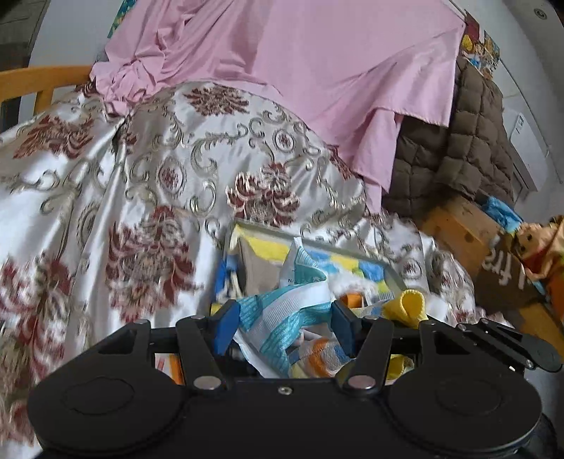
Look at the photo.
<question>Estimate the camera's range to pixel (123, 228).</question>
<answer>32.0 cm</answer>
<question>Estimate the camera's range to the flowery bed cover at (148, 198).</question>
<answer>38.2 cm</answer>
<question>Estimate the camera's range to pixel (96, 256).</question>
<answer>22.6 cm</answer>
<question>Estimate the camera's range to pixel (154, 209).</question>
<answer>37.2 cm</answer>
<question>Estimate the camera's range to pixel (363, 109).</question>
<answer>85.7 cm</answer>
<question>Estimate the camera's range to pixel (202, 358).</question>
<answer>7.0 cm</answer>
